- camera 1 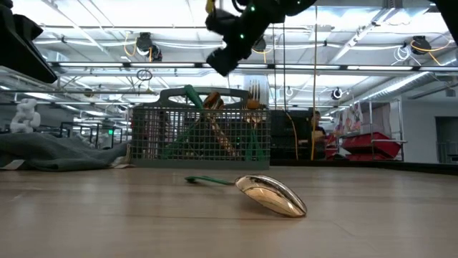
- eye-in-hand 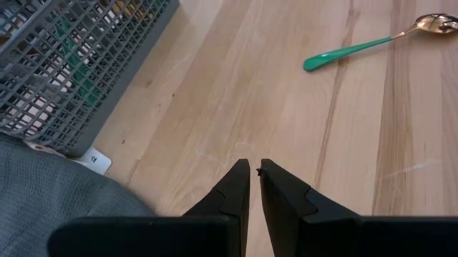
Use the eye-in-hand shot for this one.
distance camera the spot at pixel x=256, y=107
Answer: 268 millimeters
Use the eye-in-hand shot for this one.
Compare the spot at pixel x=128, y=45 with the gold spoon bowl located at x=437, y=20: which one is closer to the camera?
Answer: the gold spoon bowl located at x=437, y=20
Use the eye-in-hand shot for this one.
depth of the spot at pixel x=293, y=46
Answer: 299 millimeters
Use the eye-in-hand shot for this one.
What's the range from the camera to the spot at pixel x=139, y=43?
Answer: 351 millimeters
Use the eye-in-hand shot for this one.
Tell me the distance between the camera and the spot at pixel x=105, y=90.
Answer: 315 millimeters
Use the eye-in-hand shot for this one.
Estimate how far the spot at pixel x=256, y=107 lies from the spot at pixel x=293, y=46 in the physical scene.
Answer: 102 millimeters
